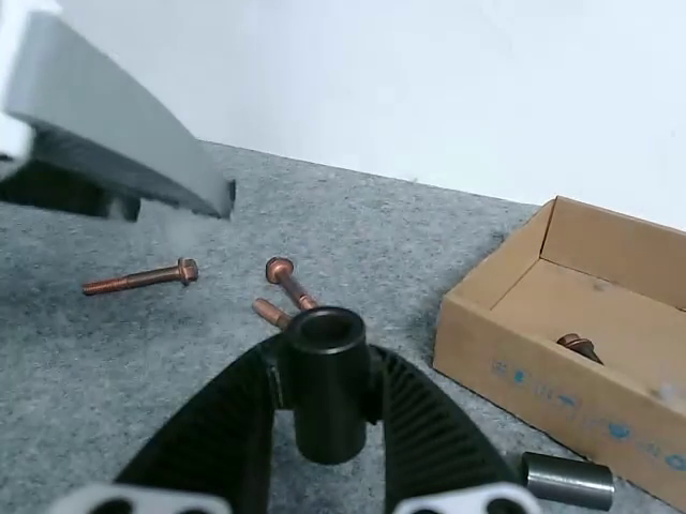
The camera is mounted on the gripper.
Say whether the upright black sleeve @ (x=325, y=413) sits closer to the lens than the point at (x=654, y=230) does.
Yes.
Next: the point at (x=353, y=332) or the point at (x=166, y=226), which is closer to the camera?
The point at (x=353, y=332).
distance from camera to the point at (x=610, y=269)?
Around 0.333m.
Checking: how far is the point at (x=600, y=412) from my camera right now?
Around 0.208m.
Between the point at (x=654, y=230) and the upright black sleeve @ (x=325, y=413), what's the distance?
Around 0.275m.
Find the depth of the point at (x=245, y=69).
Around 0.505m.
